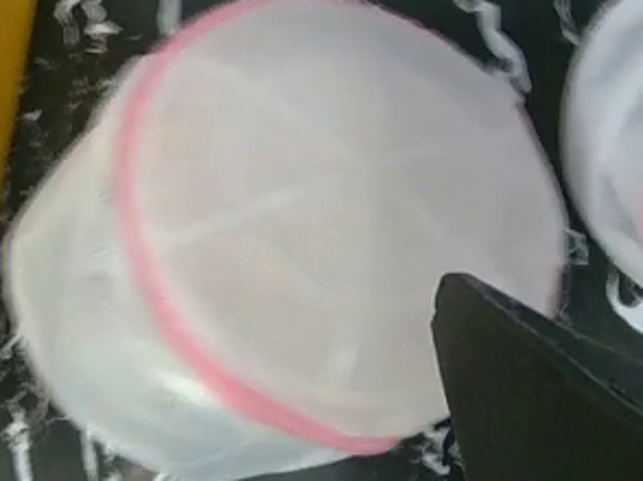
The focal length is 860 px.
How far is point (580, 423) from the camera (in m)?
0.090
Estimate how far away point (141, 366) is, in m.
0.287
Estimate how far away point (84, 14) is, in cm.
43.6
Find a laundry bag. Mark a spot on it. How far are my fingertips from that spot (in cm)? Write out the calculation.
Where the fingertips would meet: pixel (193, 289), depth ≈ 14.9 cm
Laundry bag: pixel (226, 265), depth ≈ 26.2 cm
Forward = object depth - fingertip depth = 26.2 - 14.9 = 11.3 cm
Right of the fingertips ≈ 0.9 cm
Down from the fingertips ≈ 0.7 cm
Distance = sqrt(forward^2 + right^2 + down^2) = sqrt(11.3^2 + 0.9^2 + 0.7^2) = 11.4 cm
